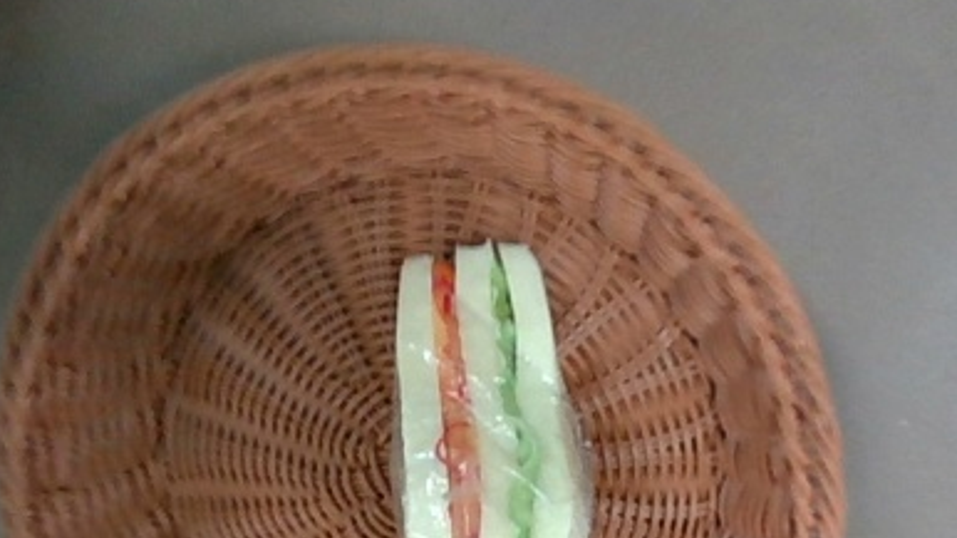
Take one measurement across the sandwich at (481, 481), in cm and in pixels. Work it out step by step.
Actual size ~ 5.3 cm
Opposite edges: (399, 486), (585, 476)
Size in pixels = sqrt((585 - 399)**2 + (486 - 476)**2) = 186 px
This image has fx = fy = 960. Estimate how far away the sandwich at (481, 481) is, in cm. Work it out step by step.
Distance = focal length * actual size / size in pixels = 960 * 5.3 / 186 = 27.4 cm
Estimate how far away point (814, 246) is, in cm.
34.4
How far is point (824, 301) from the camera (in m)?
0.347
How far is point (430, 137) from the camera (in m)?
0.319
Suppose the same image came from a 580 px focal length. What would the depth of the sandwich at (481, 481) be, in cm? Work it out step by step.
Distance = focal length * actual size / size in pixels = 580 * 5.3 / 186 = 16.5 cm
